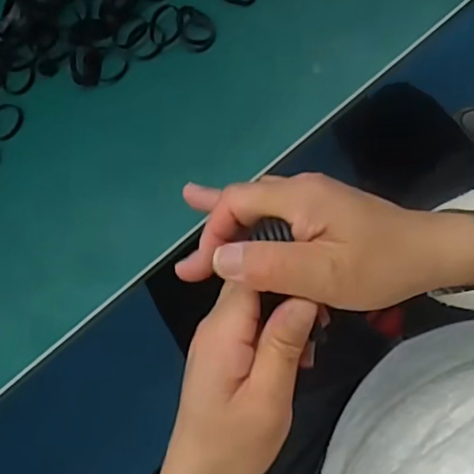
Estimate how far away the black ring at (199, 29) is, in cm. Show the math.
Edge pixels: (194, 7), (194, 52)
Physical size ≈ 3.0 cm
Size in the image = 52 - 7 = 45 px
Focal length ≈ 540 px
Depth = focal length × physical size / size in the image = 540 × 3.0 / 45 = 36.0 cm
